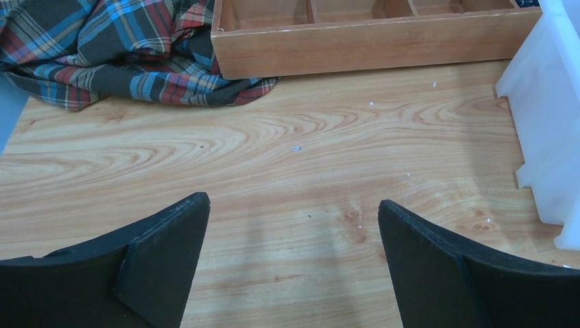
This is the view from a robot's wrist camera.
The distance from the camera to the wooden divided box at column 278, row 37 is 247 millimeters.
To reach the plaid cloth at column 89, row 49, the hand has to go left.
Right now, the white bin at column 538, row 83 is 207 millimeters from the gripper tips.
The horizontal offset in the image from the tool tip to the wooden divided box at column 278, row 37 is 16 millimeters to the left.
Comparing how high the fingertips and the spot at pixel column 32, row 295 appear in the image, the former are higher.
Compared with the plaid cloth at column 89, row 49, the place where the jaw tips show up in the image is lower.
